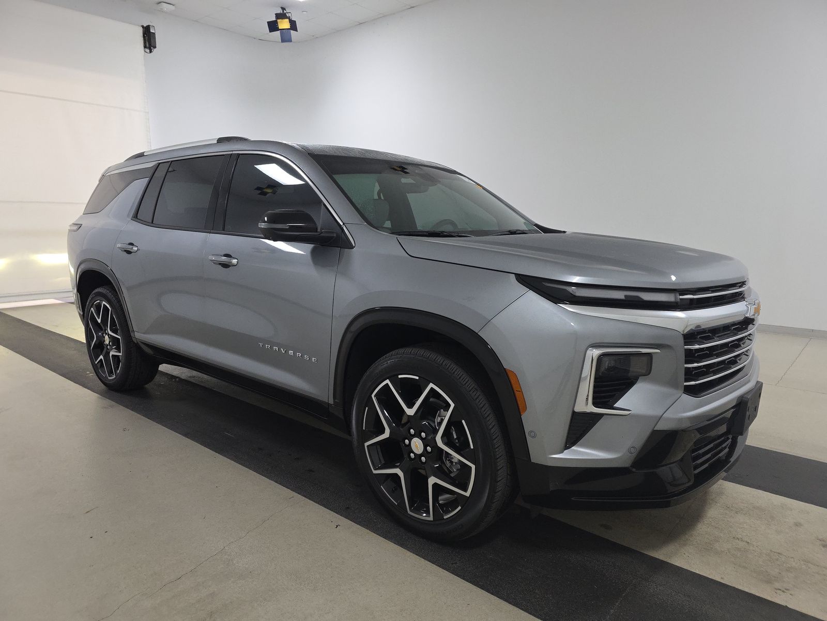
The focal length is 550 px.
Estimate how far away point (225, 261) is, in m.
2.985
